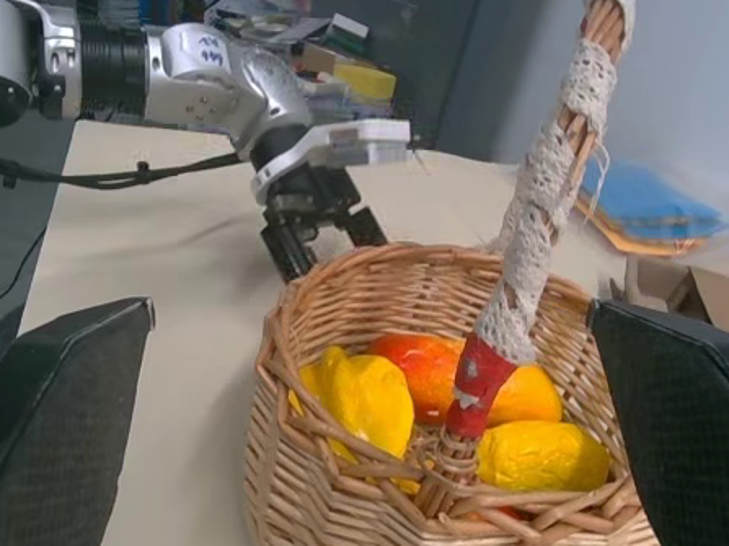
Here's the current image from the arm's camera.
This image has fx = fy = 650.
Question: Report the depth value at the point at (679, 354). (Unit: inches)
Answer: Depth: 3.1 inches.

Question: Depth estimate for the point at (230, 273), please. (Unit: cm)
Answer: Maybe 48.4 centimetres.

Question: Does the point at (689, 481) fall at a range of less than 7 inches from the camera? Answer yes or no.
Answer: yes

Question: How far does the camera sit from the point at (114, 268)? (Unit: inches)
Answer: The depth is 18.1 inches.

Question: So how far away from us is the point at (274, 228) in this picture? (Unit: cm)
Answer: Roughly 40.1 centimetres.

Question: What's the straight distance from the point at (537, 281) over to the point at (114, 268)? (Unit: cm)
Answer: approx 36.1 centimetres

